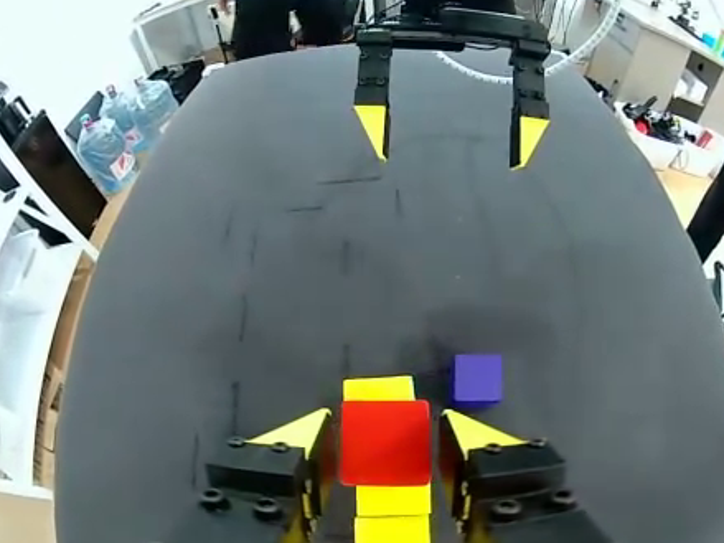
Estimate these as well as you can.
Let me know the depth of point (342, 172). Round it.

The camera sees point (342, 172) at a depth of 34 cm.

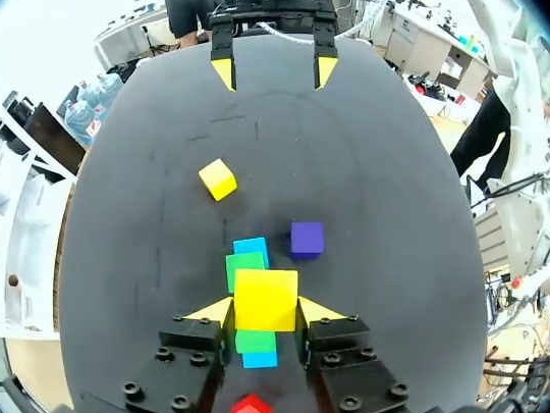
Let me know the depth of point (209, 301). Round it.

The camera sees point (209, 301) at a depth of 20 cm.

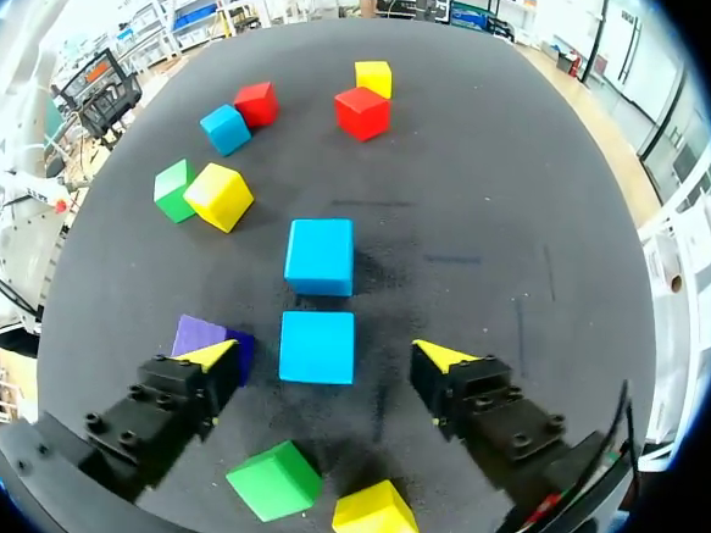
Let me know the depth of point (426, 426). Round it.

The camera sees point (426, 426) at a depth of 11 cm.

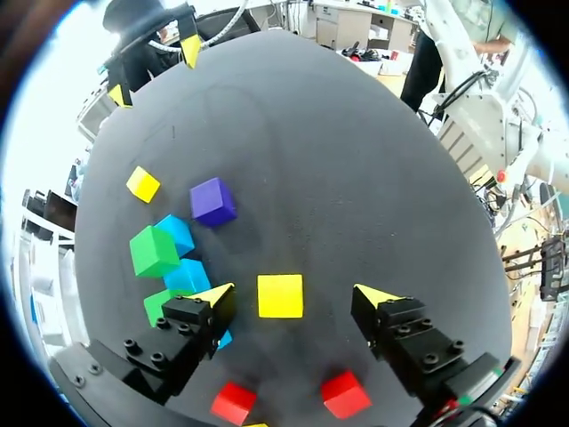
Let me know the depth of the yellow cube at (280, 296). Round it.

The camera sees the yellow cube at (280, 296) at a depth of 12 cm.

